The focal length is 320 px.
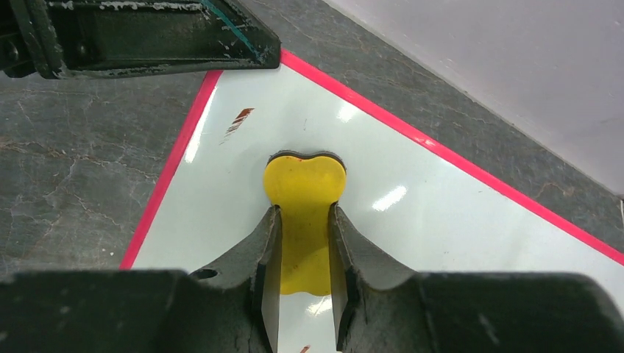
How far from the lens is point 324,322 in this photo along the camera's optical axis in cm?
18.7

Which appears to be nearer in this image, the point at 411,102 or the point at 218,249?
the point at 218,249

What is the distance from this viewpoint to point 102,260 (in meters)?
0.270

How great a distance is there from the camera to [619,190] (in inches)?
23.23

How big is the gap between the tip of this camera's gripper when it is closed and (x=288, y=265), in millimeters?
26

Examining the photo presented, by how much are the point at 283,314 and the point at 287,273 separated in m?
0.045

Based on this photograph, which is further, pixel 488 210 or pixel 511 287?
pixel 488 210

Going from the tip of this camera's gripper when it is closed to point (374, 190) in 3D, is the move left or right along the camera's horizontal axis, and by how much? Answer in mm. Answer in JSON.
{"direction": "right", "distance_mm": 35}

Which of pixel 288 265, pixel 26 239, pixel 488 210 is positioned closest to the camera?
pixel 288 265

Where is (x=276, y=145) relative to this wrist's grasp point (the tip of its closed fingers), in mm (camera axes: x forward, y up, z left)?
(4, 32, 15)

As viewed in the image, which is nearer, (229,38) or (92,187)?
(229,38)

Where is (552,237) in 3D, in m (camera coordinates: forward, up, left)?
(0.180, -0.034, -0.138)

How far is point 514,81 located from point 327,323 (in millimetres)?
485

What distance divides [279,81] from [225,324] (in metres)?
0.113

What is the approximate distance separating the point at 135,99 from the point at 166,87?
1.32 inches

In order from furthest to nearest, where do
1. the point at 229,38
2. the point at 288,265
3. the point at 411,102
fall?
the point at 411,102 → the point at 288,265 → the point at 229,38

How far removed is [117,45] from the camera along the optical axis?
119 millimetres

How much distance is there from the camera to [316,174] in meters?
0.141

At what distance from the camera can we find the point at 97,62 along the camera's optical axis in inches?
4.68

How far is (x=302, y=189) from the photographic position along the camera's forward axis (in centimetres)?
14.2

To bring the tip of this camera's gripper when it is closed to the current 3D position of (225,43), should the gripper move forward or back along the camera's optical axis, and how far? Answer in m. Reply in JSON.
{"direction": "back", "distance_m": 0.020}

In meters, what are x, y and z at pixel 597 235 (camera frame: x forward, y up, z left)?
(0.527, -0.097, -0.479)

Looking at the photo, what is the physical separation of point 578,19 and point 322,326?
1.532 feet

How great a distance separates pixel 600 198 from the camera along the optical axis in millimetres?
559

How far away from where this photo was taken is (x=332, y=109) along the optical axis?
0.151 metres

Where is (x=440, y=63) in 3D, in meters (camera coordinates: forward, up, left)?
(0.501, 0.181, -0.206)

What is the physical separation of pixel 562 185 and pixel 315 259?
56.8cm
